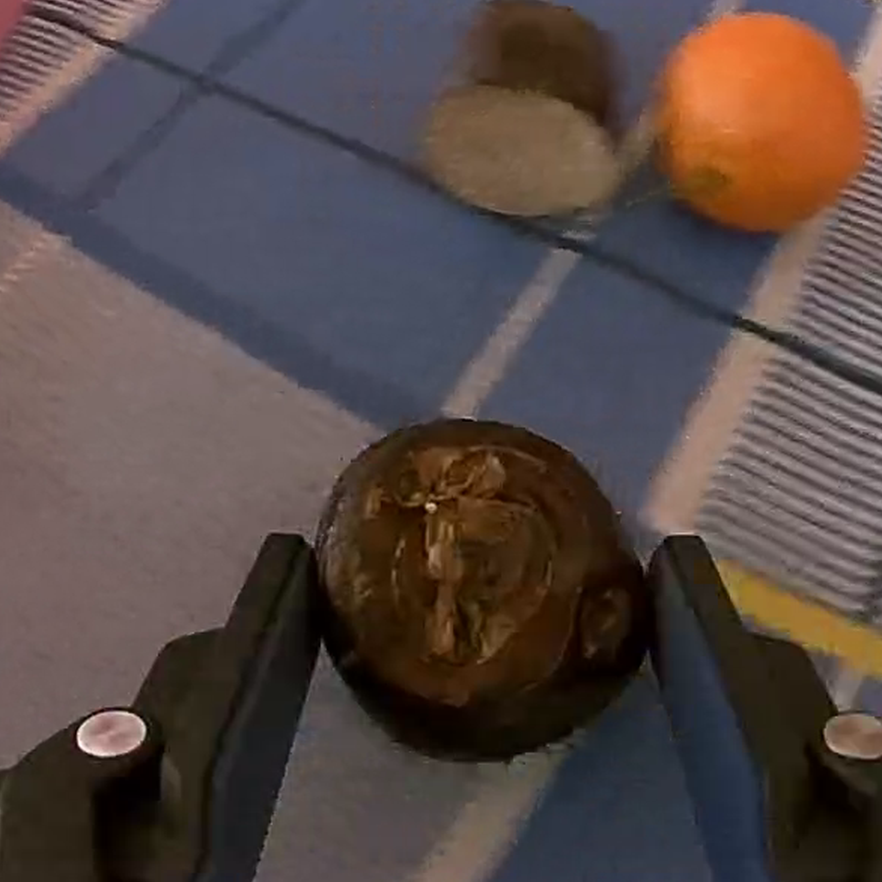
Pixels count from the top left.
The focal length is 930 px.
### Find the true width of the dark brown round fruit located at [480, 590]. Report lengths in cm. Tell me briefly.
Best guess: 3.8cm.

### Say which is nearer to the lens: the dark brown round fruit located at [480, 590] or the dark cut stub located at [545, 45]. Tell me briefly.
The dark brown round fruit is closer.

